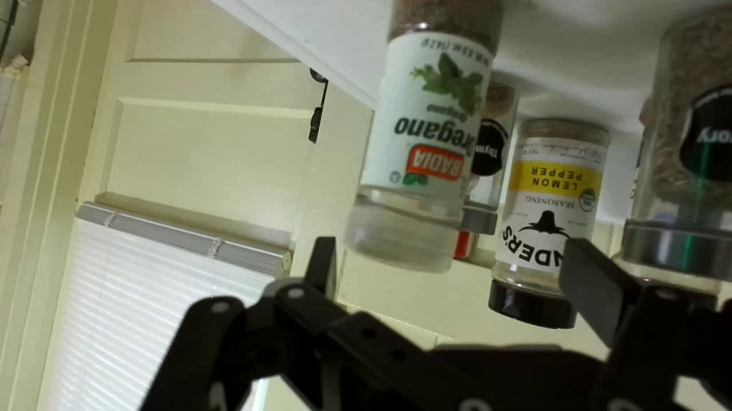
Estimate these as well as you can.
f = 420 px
1. Tell me the distance from the camera to the surface at (639, 376). (in mm)
77
2. What's the depth of the surface at (548, 25) in this frame, in mm?
179
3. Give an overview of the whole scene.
The view appears upside down, with several spice containers against a white shelf surface. A cream paneled door with a white blind is on the left. Black gripper parts reach in along the bottom edge.
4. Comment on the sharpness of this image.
Slightly soft, with readable larger text.
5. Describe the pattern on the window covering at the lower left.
It has thin, evenly spaced horizontal slats that look like parallel lines.
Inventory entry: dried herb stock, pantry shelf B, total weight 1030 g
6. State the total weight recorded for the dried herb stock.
The recorded total weight is 1030 g.
